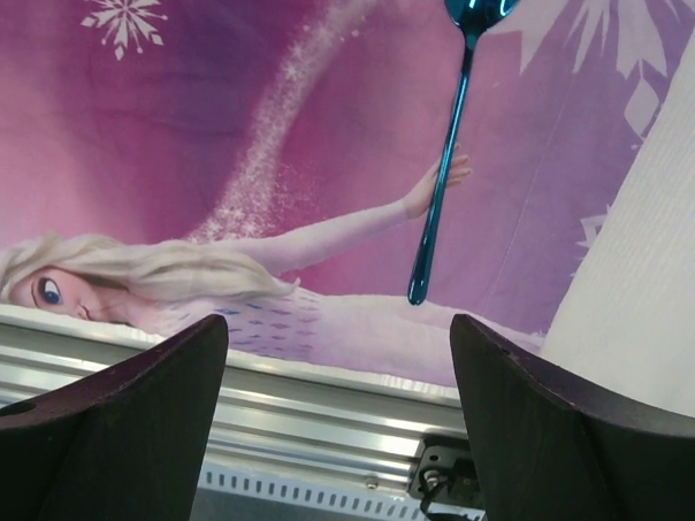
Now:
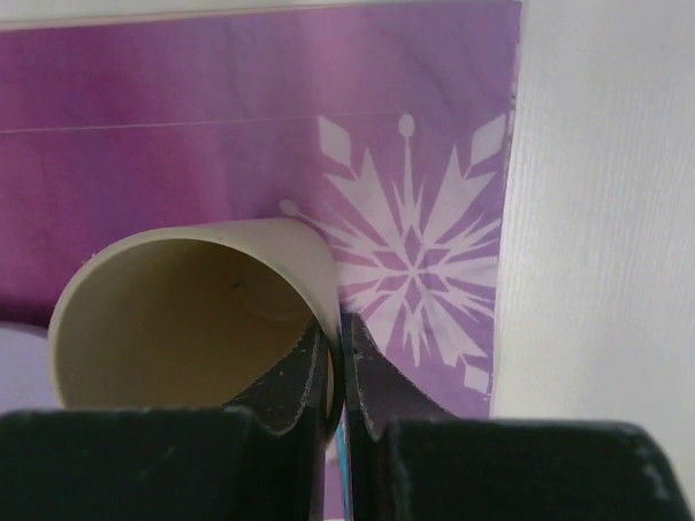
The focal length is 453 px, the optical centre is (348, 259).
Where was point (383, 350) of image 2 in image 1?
[539, 40]
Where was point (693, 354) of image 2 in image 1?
out of view
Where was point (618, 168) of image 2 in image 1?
out of view
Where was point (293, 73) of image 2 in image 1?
out of view
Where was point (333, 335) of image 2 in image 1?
on the gripper
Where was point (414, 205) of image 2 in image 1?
out of view
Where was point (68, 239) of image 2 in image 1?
out of view
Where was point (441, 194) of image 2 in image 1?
out of view
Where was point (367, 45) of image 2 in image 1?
out of view
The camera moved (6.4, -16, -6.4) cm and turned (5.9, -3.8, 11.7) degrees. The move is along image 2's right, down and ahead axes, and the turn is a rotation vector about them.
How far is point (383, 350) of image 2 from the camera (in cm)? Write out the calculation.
In image 1: (539, 40)
Lens distortion: small
With the camera's turn undone = (539, 40) rotated by (-5.9, 3.8, -11.7) degrees = (522, 54)
Parallax in y = 54 - 350 = -296 px
Pixels from centre = 54 - 259 = -205 px
Depth = (focal length × move down - pixels from centre × move ahead) / parallax = (453 × (-16) - (-205) × (-6.4)) / (-296) = (-7248 - 1312) / (-296) = -8560 / (-296) = 28.9 cm
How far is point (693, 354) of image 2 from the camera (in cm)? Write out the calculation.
In image 1: out of view, so can't triangulate
Depth ≈ 28.0 cm
